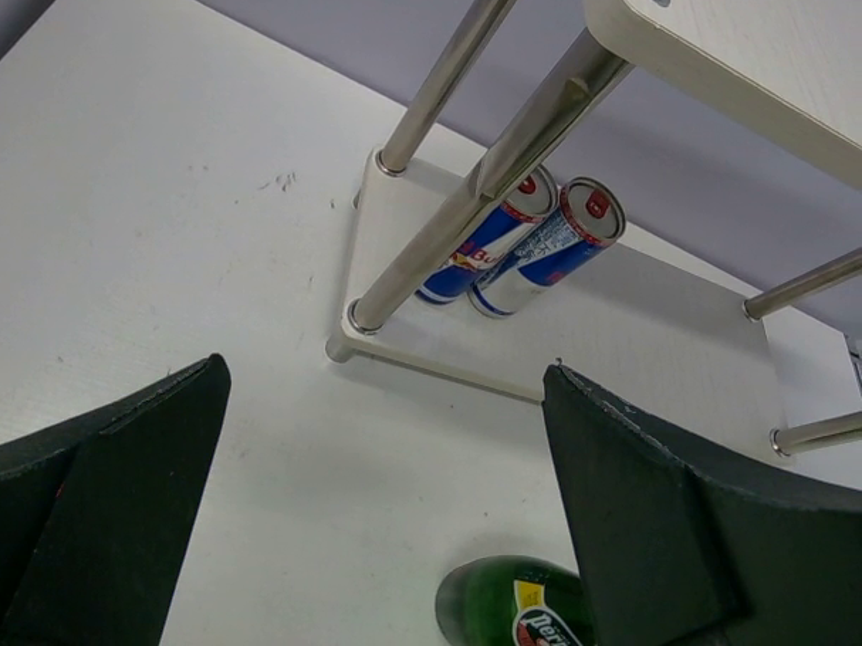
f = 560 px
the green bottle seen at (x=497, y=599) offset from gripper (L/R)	Right by 6.5cm.
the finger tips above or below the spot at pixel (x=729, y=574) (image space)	Above.
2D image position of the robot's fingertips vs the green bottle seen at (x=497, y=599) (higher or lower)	Higher.
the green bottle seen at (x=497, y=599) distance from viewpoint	35.3cm.
